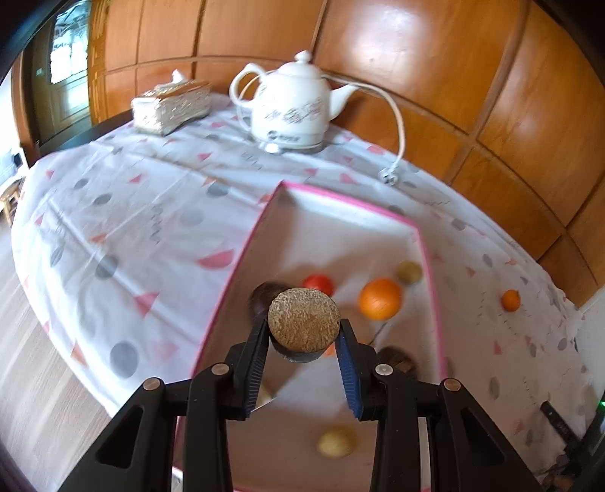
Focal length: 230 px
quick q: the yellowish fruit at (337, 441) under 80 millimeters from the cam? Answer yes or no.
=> no
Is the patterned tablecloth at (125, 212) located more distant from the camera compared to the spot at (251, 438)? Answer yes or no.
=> yes
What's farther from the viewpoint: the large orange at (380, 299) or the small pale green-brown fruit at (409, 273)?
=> the small pale green-brown fruit
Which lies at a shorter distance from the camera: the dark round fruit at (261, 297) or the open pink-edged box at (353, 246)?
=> the dark round fruit
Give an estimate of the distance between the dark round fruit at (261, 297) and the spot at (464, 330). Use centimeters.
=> approximately 24.4 centimeters
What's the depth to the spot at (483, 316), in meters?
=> approximately 0.252 meters
